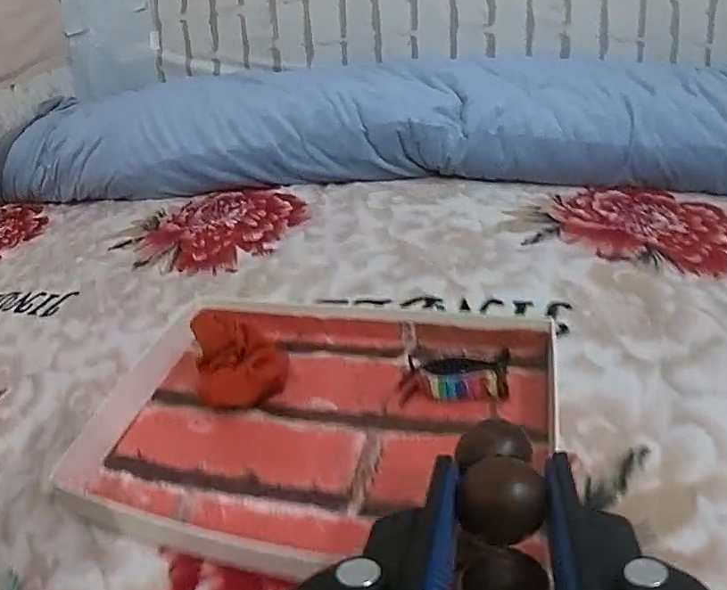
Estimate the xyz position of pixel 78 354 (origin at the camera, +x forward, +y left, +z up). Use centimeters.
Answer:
(52.0, 30.3, -5.5)

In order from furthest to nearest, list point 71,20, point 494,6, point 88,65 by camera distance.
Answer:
point 88,65
point 71,20
point 494,6

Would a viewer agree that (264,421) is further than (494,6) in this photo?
No

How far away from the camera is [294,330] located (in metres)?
0.492

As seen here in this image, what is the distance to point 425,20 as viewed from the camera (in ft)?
3.554

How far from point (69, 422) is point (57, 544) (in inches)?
5.14

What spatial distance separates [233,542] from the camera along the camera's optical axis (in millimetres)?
275

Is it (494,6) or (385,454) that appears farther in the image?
(494,6)

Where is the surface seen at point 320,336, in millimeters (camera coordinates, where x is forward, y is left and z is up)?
(486, 38, -36)

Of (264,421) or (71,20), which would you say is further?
(71,20)

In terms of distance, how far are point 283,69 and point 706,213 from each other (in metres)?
0.969

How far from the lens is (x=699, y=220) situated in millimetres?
613

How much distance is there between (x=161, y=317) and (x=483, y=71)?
0.635m

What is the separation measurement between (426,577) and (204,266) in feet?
2.043

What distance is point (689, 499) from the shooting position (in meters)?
0.281

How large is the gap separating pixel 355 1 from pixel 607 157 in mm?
705

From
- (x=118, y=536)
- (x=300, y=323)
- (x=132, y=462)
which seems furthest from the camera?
(x=300, y=323)

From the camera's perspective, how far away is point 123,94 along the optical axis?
3.482 ft

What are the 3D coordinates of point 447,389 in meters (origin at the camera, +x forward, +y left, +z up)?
(0.393, -0.060, -0.069)

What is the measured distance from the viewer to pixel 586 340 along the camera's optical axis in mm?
440

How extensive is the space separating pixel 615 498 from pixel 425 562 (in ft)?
0.922

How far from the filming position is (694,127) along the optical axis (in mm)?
665

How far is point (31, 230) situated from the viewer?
93.0cm
